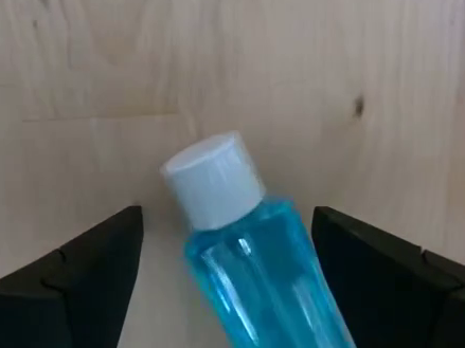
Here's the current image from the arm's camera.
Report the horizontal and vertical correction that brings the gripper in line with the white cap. left 0.6 centimeters and up 2.0 centimeters
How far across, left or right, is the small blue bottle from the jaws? right 0.6 centimeters
